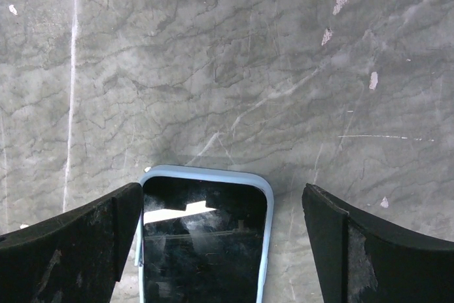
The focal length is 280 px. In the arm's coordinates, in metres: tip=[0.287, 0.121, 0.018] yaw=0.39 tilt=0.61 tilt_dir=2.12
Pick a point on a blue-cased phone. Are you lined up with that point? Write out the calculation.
Blue-cased phone: at (202, 255)
Going straight down, the gripper lands at: (223, 187)
Error right in the picture ~ -0.012 m
Error up in the picture ~ -0.042 m
Picture right, in the arm's axes = (cos(yaw), sin(yaw)) = (cos(0.39), sin(0.39)) = (0.925, 0.380)
Picture up, in the arm's axes = (-sin(yaw), cos(yaw)) = (-0.380, 0.925)
Move = error right * picture right + error up * picture up = -0.012 * (0.925, 0.380) + (-0.042) * (-0.380, 0.925) = (0.005, -0.043) m
New position = tip + move = (0.287, 0.121) + (0.005, -0.043) = (0.292, 0.078) m
Distance to move = sqrt(0.005**2 + (-0.043)**2) = 0.043 m
Lined up (within 0.02 m)? 0.043 >= 0.02, so no
